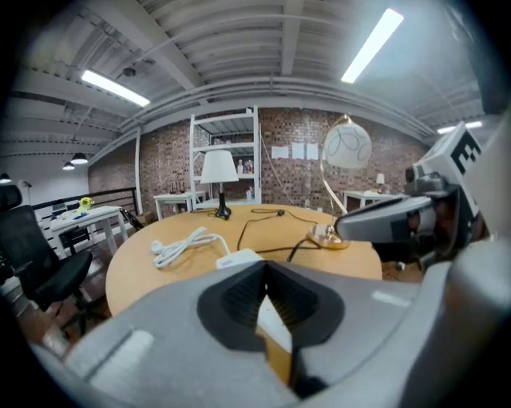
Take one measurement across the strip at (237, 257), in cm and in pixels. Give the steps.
Actual size ≈ 9.0 cm
Endpoints: (215, 262), (257, 254)
Apparent size = sqrt((257 - 215)^2 + (262 - 254)^2) = 43 px
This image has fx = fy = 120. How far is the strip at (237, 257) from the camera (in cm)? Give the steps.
Distance = focal length * actual size / apparent size = 120 * 9.0 / 43 = 25.1 cm
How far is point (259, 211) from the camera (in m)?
0.737
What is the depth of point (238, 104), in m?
1.697
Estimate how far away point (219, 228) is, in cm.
46.8
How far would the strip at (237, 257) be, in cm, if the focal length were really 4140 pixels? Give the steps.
Distance = focal length * actual size / apparent size = 4140 * 9.0 / 43 = 866.5 cm
